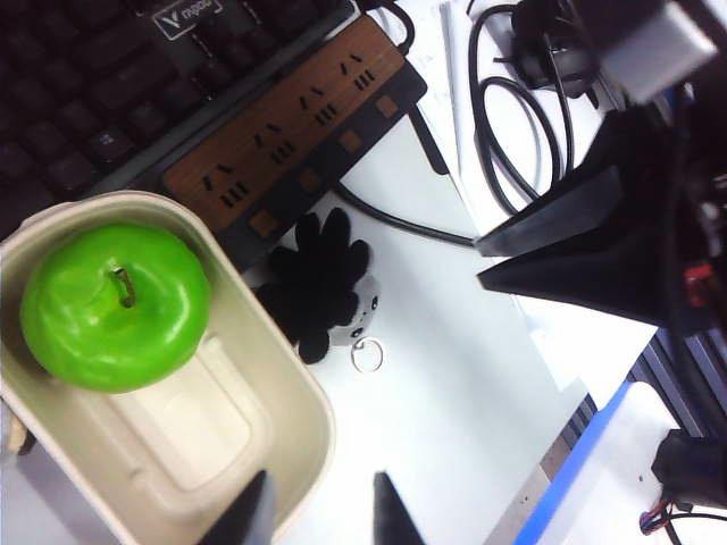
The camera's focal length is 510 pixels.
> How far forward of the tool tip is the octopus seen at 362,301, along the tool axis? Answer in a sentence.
Counting only the direction the gripper points, the octopus seen at 362,301 is ahead of the jaw tips by 19.1 centimetres.
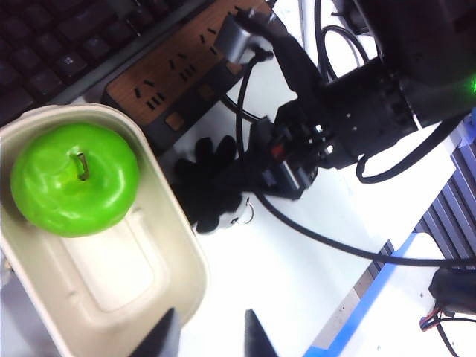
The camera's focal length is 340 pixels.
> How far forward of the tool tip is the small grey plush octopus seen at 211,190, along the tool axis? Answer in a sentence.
Counting only the direction the gripper points, the small grey plush octopus seen at 211,190 is ahead of the jaw tips by 18.3 centimetres.
